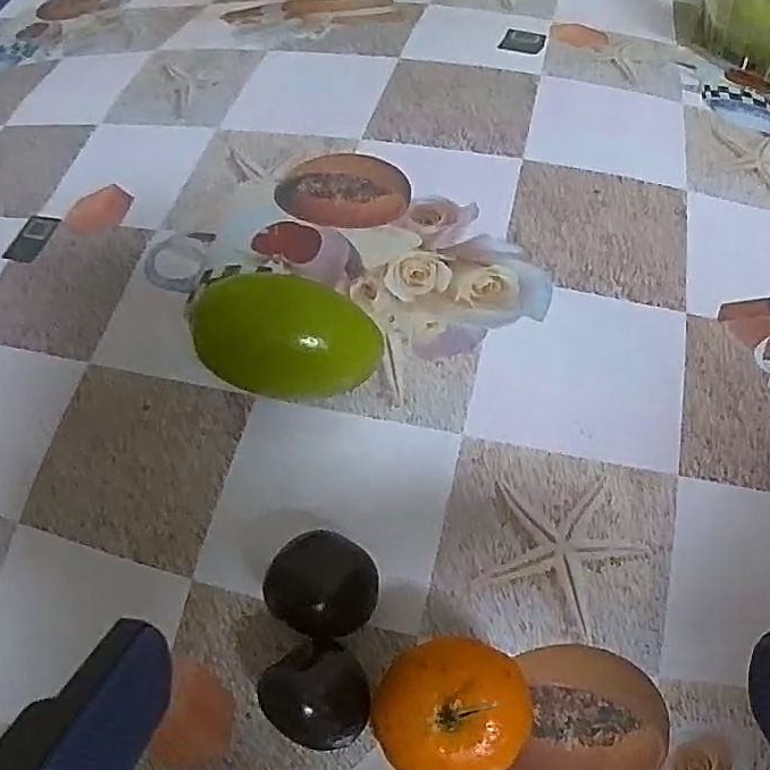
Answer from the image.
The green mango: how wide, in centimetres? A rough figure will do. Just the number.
4

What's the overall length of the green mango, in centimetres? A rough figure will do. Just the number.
6

